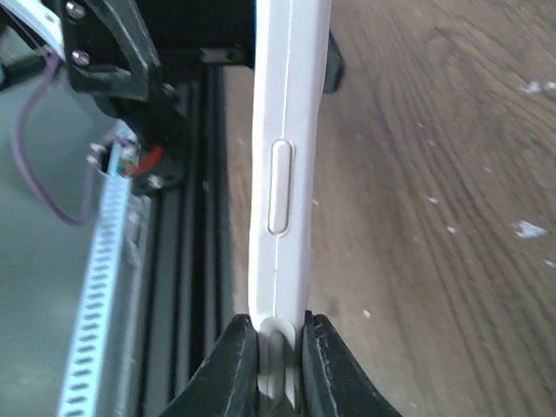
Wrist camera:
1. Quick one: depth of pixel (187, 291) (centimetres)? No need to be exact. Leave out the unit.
39
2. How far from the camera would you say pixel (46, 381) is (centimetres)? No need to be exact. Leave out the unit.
38
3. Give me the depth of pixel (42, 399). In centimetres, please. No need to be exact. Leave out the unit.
37
